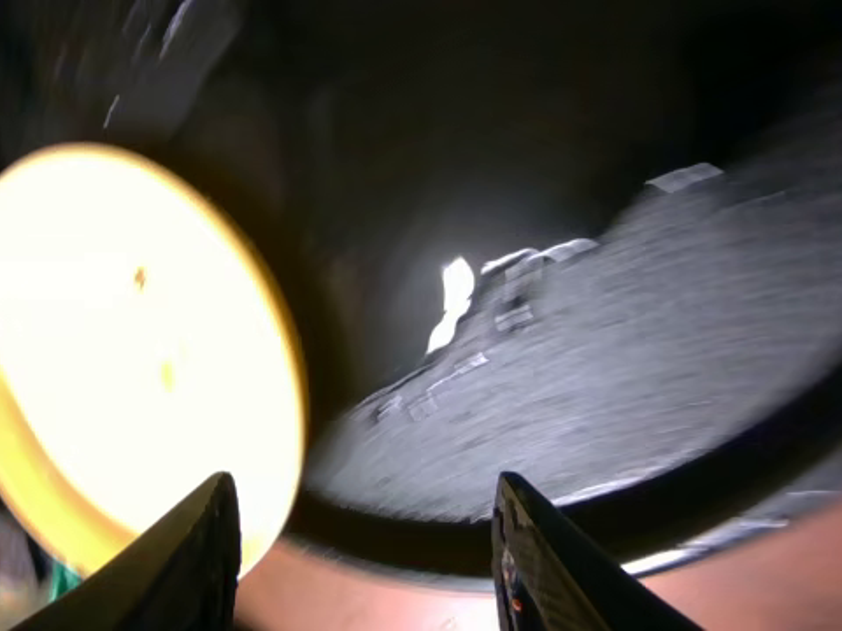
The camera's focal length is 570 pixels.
Q: Where do I need to move, side to side and up and down, to be pointing at the tray at (x=646, y=351)? Reply in plain English.
A: Needs 73 mm to the right and 2 mm up to point at the tray at (x=646, y=351).
Q: The plate at (x=118, y=351), left of the hand or right of it? Tell me briefly.
A: I'm going with left.
Q: Along the approach axis, how far is the plate at (x=118, y=351) ahead of the jaws? Tell me briefly.
A: Approx. 147 mm.
Q: How much more must the gripper move forward for its fingers to be level with the tray at (x=646, y=351)? Tell me briefly.
A: I'd say 56 mm.
